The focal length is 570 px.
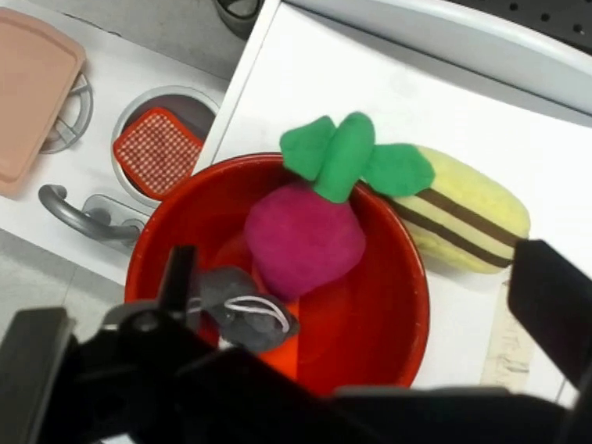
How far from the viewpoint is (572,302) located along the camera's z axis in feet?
0.449

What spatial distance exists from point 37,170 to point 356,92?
22.10 inches

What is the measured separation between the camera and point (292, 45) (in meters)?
0.363

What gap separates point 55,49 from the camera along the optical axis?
740 mm

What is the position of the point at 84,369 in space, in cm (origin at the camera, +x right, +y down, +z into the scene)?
(-4.0, 2.8, 10.8)

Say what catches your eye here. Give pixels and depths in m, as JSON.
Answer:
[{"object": "red bowl", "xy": [392, 290], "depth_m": 0.321}, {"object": "purple toy", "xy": [304, 242], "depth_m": 0.293}, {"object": "cupboard", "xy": [419, 90], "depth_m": 0.361}, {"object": "grey toy", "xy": [251, 313], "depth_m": 0.306}, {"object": "yellow striped plush", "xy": [470, 213], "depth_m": 0.310}]

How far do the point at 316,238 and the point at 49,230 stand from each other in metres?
0.582

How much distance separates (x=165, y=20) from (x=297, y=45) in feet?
3.194

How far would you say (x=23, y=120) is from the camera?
2.429 feet

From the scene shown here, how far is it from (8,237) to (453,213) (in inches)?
47.17

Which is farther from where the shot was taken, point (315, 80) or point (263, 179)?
point (315, 80)

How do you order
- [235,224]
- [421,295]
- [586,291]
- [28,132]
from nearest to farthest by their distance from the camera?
1. [586,291]
2. [421,295]
3. [235,224]
4. [28,132]

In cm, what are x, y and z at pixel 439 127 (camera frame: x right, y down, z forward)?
(8.7, -5.8, 35.9)

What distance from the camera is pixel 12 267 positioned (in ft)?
4.114

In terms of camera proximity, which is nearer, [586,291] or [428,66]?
[586,291]

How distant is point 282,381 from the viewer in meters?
0.091

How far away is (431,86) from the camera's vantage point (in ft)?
1.182

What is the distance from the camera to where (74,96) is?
0.755 metres
